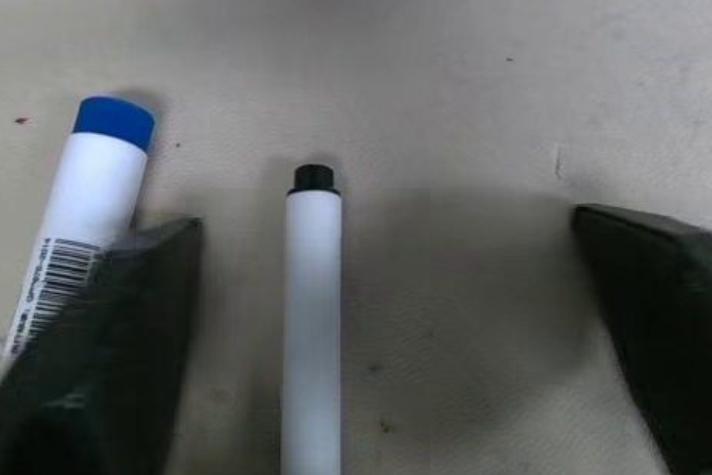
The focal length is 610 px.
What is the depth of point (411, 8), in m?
0.127
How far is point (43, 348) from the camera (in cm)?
6.2
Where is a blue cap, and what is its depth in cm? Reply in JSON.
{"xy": [109, 117], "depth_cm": 10.5}
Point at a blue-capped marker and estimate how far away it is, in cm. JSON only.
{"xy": [89, 213], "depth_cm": 9.9}
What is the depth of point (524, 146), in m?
0.115
